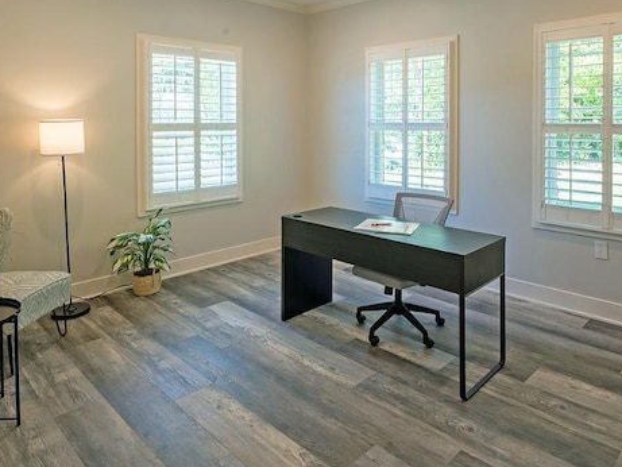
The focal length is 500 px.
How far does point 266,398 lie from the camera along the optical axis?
2765mm

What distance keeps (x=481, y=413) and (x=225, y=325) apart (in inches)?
76.3

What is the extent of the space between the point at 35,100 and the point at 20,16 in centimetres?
61

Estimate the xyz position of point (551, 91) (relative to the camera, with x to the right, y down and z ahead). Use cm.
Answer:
(185, -110, 368)

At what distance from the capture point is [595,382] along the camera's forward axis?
2.78 metres

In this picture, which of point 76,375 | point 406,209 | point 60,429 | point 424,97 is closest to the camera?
point 60,429

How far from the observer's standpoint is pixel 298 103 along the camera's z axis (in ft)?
19.1

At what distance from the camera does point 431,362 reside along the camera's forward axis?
10.1ft

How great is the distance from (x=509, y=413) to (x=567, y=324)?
1.37m

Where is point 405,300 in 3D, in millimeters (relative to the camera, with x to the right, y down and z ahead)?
(783, 548, 4084)

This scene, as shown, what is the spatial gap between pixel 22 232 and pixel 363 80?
339 centimetres

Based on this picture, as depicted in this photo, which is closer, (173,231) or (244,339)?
(244,339)

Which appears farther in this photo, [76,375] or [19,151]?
[19,151]

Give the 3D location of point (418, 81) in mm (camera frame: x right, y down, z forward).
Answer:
(1015, -1426, 4568)

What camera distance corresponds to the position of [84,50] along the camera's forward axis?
416 centimetres

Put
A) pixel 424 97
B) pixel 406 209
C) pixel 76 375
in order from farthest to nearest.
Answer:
pixel 424 97 > pixel 406 209 > pixel 76 375

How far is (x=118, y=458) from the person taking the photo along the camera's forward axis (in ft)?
7.62

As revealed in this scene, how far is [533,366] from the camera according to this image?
298 cm

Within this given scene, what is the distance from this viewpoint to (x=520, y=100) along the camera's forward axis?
12.8 ft

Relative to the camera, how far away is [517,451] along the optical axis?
7.34ft

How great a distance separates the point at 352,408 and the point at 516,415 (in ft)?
2.74

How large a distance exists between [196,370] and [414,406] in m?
1.33

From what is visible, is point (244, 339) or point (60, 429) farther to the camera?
point (244, 339)
